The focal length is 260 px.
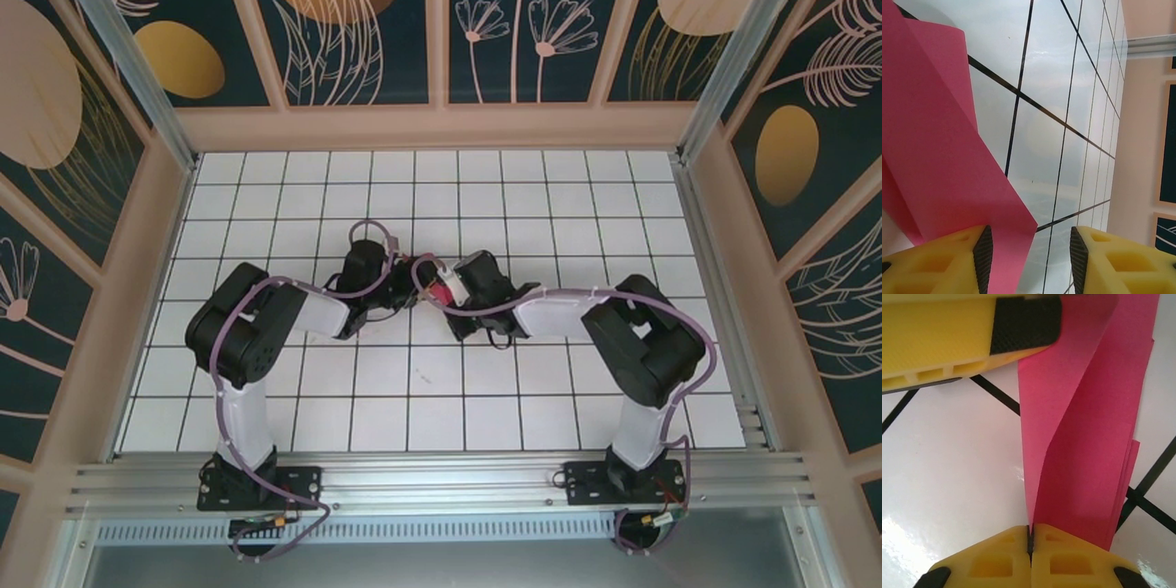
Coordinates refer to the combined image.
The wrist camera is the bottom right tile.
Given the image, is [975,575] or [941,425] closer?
[975,575]

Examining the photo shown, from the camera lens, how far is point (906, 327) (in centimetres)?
6.7

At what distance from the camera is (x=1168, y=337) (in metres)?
0.104

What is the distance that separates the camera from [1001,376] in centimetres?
11.0

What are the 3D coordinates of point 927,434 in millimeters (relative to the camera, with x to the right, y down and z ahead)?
(-43, -3, 110)

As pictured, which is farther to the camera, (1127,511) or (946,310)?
(1127,511)

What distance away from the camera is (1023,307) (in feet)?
0.254

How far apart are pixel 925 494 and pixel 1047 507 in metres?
0.051

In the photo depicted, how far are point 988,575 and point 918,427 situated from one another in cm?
6.9

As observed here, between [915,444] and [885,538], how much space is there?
0.040 m

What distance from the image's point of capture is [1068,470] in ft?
0.322

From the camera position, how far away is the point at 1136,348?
0.103 m

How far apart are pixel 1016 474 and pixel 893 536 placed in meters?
0.057

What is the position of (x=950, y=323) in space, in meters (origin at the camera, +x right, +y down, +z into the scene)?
(-0.021, -0.032, 0.070)

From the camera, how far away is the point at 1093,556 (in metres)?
0.067

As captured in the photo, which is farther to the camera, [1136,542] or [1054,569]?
[1136,542]

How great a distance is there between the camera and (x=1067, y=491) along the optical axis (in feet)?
0.320

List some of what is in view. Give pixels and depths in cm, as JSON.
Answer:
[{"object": "paper", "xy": [1091, 415], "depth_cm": 10.0}]
